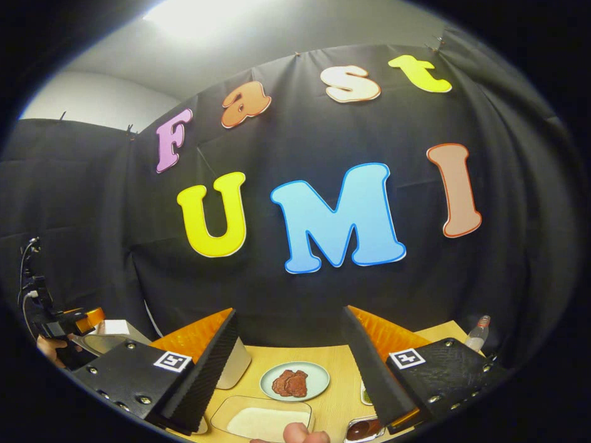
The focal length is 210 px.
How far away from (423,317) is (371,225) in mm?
382

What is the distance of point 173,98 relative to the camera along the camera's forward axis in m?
1.671

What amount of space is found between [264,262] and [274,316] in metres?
0.216

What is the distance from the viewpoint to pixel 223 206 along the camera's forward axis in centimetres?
64.5

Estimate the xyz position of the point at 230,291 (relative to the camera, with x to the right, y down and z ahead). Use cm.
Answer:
(-22.0, 27.0, 62.8)

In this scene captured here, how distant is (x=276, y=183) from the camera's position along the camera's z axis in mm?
590

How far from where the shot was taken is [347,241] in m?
0.519

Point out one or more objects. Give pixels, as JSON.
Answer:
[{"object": "small dark dish", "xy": [363, 429]}, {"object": "table", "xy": [336, 408]}, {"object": "plate", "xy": [295, 380]}, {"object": "bottle", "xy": [477, 331]}]

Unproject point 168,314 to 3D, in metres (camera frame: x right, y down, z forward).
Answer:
(-0.563, 0.473, 0.679)

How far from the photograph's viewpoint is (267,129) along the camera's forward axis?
1.982 feet

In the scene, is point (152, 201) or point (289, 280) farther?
point (152, 201)

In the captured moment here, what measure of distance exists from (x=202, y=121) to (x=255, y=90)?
0.263 metres

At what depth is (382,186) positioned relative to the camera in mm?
491

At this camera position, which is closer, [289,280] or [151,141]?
[289,280]

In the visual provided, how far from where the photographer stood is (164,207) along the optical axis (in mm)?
690

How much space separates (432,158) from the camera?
1.445 feet

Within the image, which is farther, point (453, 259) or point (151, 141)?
point (151, 141)

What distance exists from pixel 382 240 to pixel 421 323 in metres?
0.353
